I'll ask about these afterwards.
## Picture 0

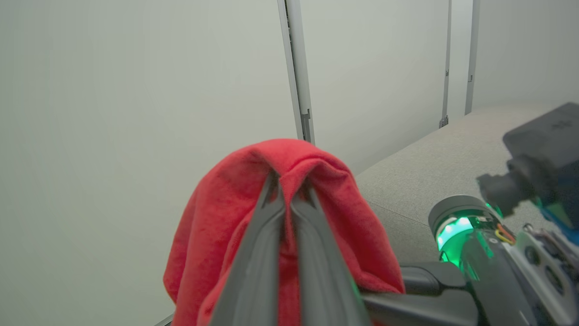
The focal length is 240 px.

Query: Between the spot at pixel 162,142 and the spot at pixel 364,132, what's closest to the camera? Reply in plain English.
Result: That's the spot at pixel 162,142.
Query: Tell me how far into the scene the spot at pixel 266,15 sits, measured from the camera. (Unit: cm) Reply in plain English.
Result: About 62.8 cm from the camera.
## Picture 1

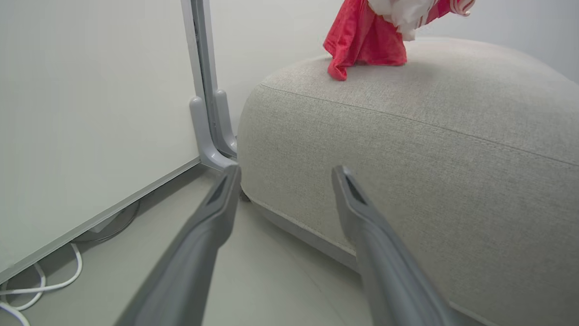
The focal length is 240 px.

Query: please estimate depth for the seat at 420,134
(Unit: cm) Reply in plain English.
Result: I'd estimate 25.8 cm.
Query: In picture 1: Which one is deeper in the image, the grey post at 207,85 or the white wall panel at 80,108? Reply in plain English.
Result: I'd go with the grey post.
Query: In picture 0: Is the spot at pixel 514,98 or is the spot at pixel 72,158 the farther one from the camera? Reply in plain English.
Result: I think the spot at pixel 514,98.
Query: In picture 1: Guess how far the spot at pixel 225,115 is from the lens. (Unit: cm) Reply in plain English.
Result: The camera is 68.2 cm from the spot at pixel 225,115.
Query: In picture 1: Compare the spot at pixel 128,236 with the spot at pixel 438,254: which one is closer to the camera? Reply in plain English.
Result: Should be the spot at pixel 438,254.
